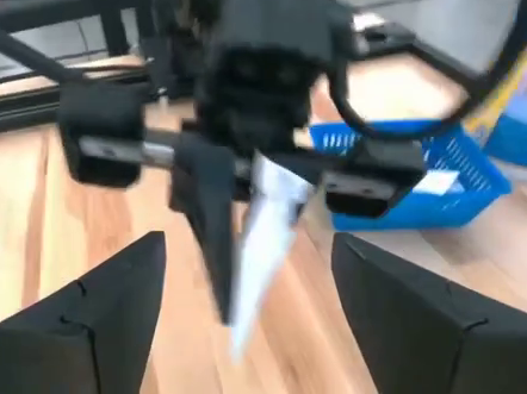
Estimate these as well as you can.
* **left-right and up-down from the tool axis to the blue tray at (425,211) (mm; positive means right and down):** (+179, +91)
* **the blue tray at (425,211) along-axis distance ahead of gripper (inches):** 9
